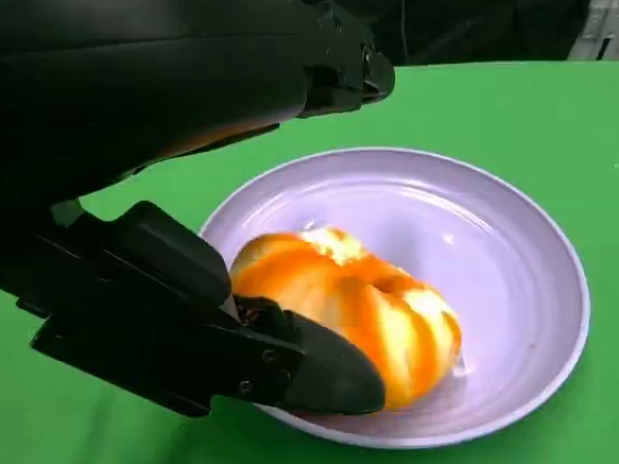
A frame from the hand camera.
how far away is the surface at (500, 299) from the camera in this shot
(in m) About 0.21 metres
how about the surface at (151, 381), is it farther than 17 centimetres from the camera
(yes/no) No
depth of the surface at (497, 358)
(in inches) About 7 inches
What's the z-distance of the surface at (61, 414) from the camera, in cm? About 19 centimetres
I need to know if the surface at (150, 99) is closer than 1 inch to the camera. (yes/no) No
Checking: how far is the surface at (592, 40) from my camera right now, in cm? About 84 centimetres
